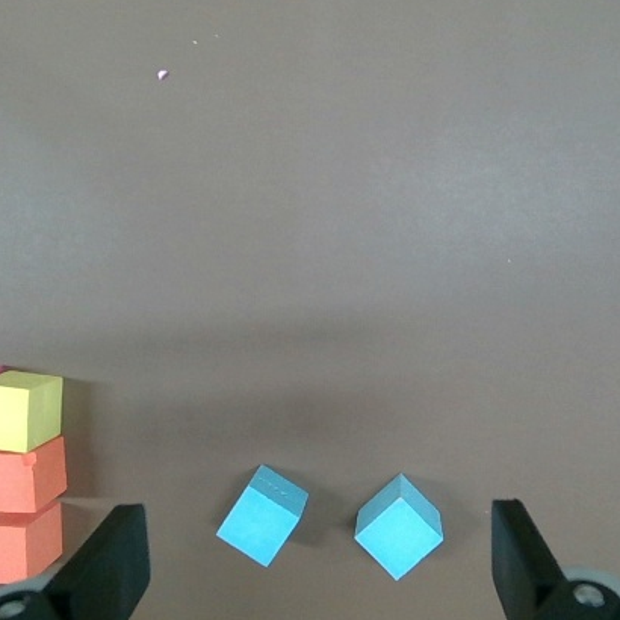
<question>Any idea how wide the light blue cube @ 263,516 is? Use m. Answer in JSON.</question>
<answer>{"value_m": 0.059}</answer>
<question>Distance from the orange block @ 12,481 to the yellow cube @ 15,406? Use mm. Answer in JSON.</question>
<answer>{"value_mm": 75}</answer>
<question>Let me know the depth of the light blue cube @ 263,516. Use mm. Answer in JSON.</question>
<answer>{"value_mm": 555}</answer>
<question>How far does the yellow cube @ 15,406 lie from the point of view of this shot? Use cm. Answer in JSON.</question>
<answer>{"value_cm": 55.7}</answer>
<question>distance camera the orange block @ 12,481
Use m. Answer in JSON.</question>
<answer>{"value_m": 0.563}</answer>
